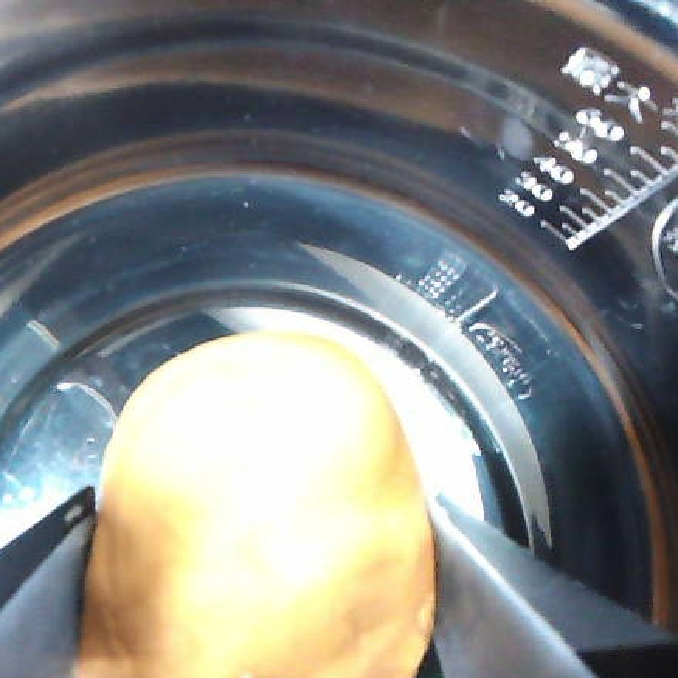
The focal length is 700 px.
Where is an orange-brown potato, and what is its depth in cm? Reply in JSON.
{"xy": [262, 550], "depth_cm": 9.9}
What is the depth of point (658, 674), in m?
0.065
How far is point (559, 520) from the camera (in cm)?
16.0
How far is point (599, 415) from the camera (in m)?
0.148
